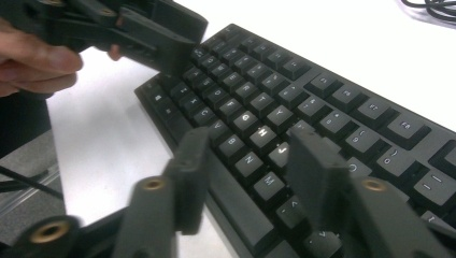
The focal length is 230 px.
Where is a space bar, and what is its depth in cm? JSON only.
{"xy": [254, 228], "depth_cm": 12.2}
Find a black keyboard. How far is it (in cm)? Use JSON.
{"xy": [251, 91], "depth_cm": 17.8}
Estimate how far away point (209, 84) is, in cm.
19.7
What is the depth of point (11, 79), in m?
0.16
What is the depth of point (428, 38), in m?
0.19
